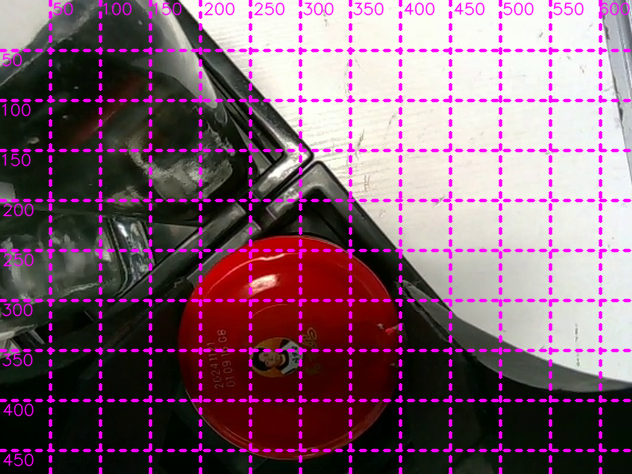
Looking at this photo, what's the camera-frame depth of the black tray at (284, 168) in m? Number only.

0.184

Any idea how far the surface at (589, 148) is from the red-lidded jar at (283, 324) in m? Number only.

0.249

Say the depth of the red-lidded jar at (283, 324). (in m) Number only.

0.117

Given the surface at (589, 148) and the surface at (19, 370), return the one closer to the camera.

surface at (19, 370)

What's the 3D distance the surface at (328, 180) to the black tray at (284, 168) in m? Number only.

0.019

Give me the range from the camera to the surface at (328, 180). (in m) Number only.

0.185

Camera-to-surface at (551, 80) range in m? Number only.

0.270

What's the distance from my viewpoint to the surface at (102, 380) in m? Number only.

0.085

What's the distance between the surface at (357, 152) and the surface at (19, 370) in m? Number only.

0.219

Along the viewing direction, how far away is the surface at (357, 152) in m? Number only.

0.264

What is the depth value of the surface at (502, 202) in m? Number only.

0.268

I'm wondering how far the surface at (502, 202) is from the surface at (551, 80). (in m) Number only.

0.082

